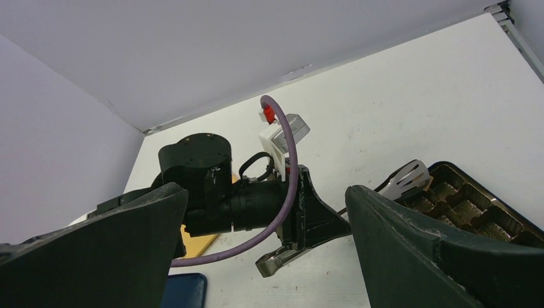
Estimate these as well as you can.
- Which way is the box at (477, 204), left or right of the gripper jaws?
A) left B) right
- B) right
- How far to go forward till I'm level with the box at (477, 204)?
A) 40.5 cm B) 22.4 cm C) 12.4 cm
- C) 12.4 cm
